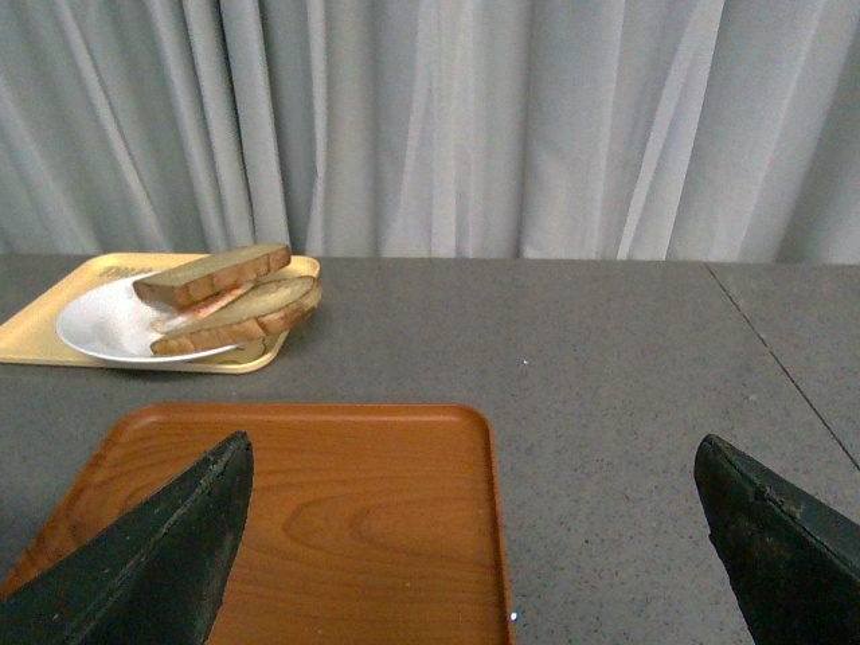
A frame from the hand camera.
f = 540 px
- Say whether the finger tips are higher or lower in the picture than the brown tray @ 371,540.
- In the picture, the finger tips appear higher than the brown tray @ 371,540.
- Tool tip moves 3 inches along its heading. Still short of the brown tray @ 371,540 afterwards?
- yep
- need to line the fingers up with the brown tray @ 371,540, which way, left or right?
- Left, judging by the image.
